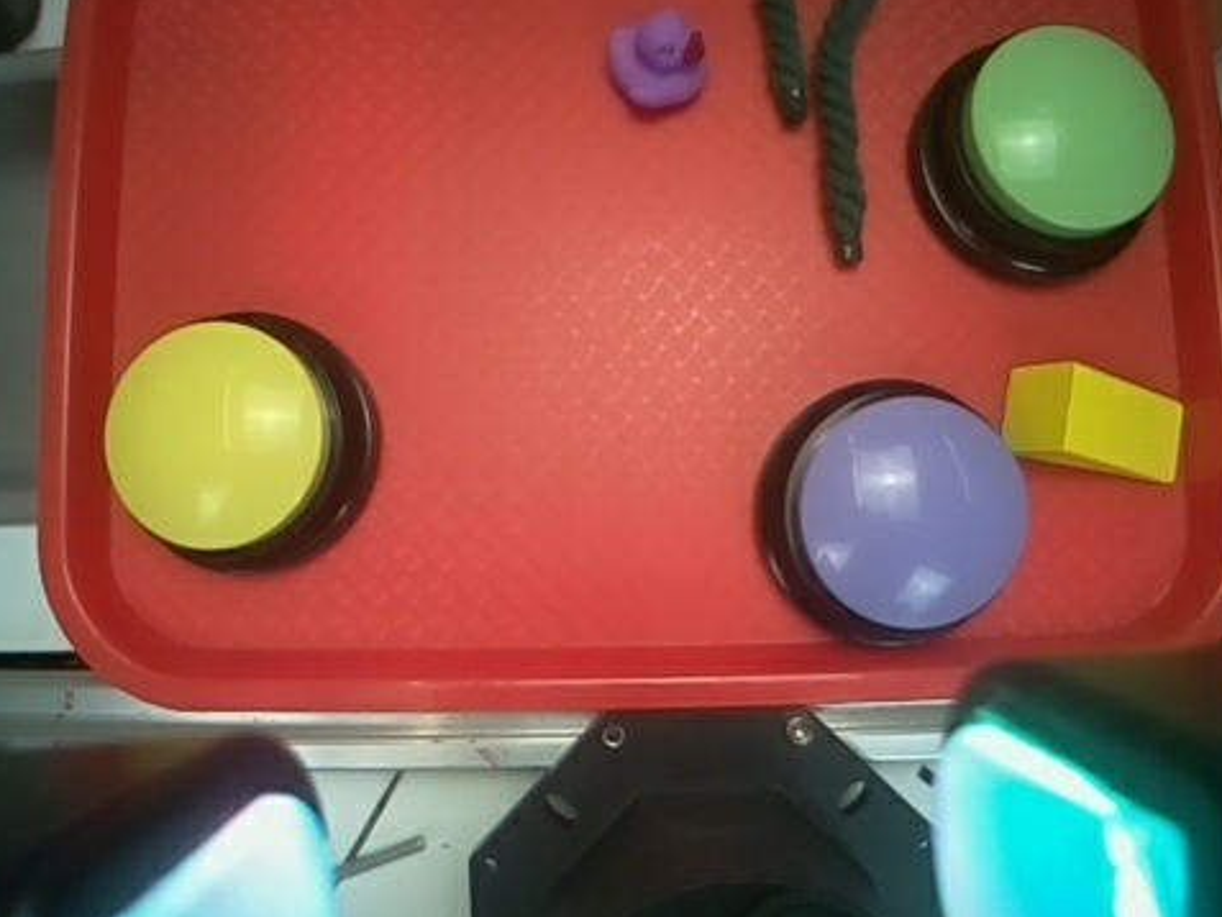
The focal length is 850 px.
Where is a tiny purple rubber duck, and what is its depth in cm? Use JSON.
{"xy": [659, 55], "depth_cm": 28.7}
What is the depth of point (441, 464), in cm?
29.3
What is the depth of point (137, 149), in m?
0.297
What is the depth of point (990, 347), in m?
0.299
